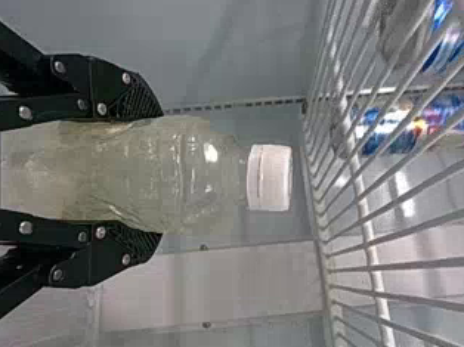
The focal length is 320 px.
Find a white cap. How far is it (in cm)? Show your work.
Location: (269, 176)
Opposite edges: (269, 145), (269, 210)
Apparent size = 210 - 145 = 65 px
Actual size: about 2.9 cm
Distance = focal length * actual size / apparent size = 320 * 2.9 / 65 = 14.3 cm
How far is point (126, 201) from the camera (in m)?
0.13
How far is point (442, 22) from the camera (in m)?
0.11
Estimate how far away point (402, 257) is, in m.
0.40
